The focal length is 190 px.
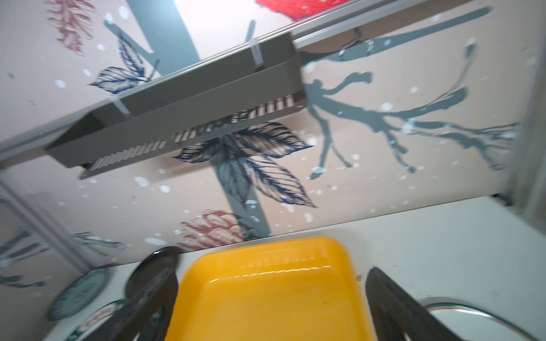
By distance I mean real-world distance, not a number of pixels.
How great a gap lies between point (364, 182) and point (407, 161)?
99 mm

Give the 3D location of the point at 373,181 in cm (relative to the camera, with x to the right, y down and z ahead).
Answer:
(24.7, 3.2, 46.5)

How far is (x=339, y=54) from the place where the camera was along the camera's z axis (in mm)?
355

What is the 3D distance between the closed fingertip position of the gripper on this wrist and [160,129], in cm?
24.3

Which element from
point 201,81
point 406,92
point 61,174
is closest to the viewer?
point 201,81

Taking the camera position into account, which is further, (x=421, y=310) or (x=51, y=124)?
(x=51, y=124)

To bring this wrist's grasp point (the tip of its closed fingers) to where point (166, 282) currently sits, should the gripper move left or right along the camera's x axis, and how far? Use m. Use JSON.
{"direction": "left", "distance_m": 0.046}

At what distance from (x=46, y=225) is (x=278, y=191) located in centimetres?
69.7

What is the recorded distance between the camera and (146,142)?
0.888 feet

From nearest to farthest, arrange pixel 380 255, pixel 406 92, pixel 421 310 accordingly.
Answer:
pixel 421 310
pixel 406 92
pixel 380 255

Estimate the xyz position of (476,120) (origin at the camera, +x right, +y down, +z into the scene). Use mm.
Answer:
(409, -88, 382)

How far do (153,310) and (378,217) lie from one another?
0.510 meters

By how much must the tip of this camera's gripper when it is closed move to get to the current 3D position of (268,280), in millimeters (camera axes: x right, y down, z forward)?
(-7, 180, 322)

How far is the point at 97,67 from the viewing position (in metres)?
0.390

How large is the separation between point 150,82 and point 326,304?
19.60 inches

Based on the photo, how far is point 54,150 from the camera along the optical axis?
278mm

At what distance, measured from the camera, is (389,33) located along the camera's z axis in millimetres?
333

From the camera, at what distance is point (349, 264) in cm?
32.4

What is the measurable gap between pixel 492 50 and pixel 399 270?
398mm

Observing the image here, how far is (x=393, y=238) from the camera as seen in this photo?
16.49 inches

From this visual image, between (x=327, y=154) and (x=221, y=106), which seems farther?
(x=327, y=154)

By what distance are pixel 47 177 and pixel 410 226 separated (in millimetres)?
923

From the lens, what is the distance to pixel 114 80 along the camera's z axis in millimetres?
400

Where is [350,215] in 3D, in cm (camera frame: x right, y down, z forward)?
(20.9, 12.0, 50.9)

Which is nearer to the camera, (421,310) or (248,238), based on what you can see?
(421,310)

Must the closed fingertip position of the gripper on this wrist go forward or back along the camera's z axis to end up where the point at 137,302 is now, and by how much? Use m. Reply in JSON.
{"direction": "back", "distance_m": 0.024}

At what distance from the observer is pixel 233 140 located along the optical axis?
1.465ft
